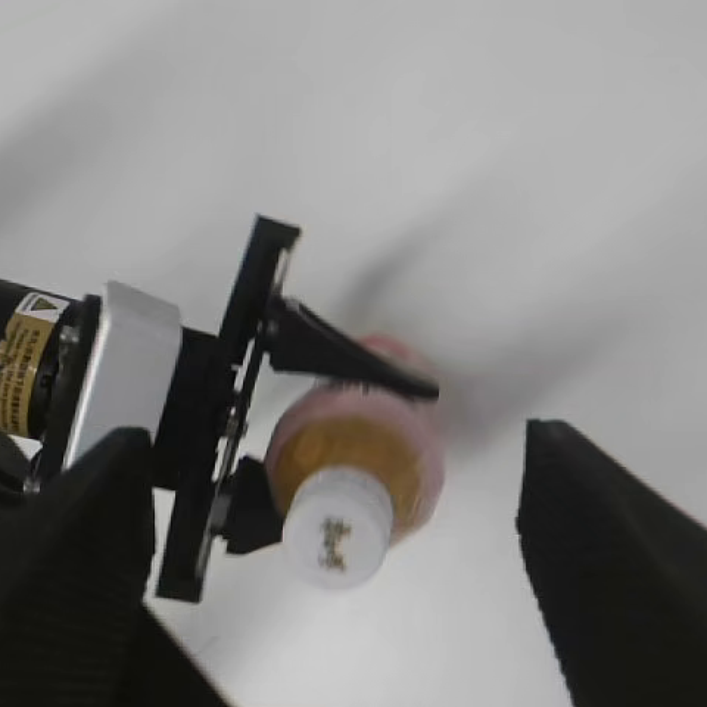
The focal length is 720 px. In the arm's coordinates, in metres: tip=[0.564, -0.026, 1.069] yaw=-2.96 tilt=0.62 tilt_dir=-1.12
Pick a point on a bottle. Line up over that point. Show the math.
Bottle: pixel (366, 442)
Spot straight below the gripper: (409, 463)
Offset right in the picture ≈ -0.015 m
Offset up in the picture ≈ 0.007 m
Picture right, in the arm's axes = (cos(yaw), sin(yaw)) = (cos(-2.96), sin(-2.96)) = (-0.984, -0.181)
Picture up, in the arm's axes = (-sin(yaw), cos(yaw)) = (0.181, -0.984)
Move = offset right × picture right + offset up × picture up = -0.015 × (-0.984, -0.181) + 0.007 × (0.181, -0.984) = (0.016, -0.004) m
New position = tip + move = (0.564, -0.026) + (0.016, -0.004) = (0.580, -0.030) m
Distance to move = √(0.016² + (-0.004)²) = 0.016 m
Lined up before moving (within 0.02 m)? 0.016 < 0.02, so yes
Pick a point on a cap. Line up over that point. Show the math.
Cap: pixel (338, 529)
Spot straight below the gripper: (409, 463)
Offset right in the picture ≈ -0.018 m
Offset up in the picture ≈ -0.018 m
Picture right, in the arm's axes = (cos(yaw), sin(yaw)) = (cos(-2.96), sin(-2.96)) = (-0.984, -0.181)
Picture up, in the arm's axes = (-sin(yaw), cos(yaw)) = (0.181, -0.984)
Move = offset right × picture right + offset up × picture up = -0.018 × (-0.984, -0.181) + (-0.018) × (0.181, -0.984) = (0.014, 0.021) m
New position = tip + move = (0.564, -0.026) + (0.014, 0.021) = (0.578, -0.005) m
Distance to move = √(0.014² + 0.021²) = 0.025 m
Lined up before moving (within 0.02 m)? 0.025 ≥ 0.02, so no
